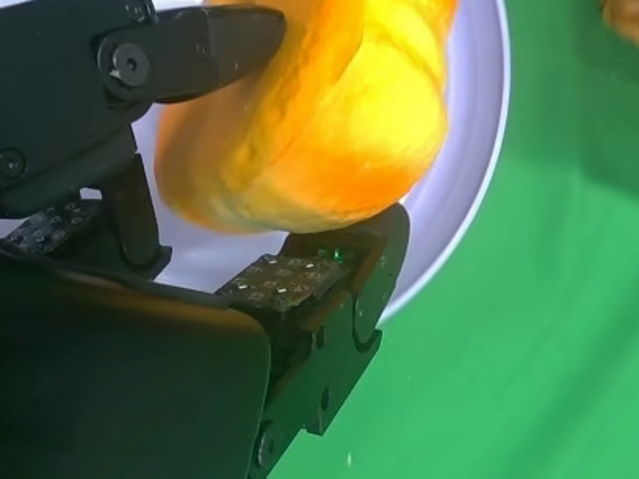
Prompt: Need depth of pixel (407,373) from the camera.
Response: 23.0 centimetres.

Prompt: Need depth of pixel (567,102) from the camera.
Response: 24.1 centimetres.

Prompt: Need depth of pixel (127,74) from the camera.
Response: 10.3 centimetres.

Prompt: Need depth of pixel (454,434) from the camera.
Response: 23.8 centimetres.

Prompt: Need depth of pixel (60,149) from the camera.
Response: 10.1 centimetres.

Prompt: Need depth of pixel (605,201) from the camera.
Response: 25.0 centimetres.

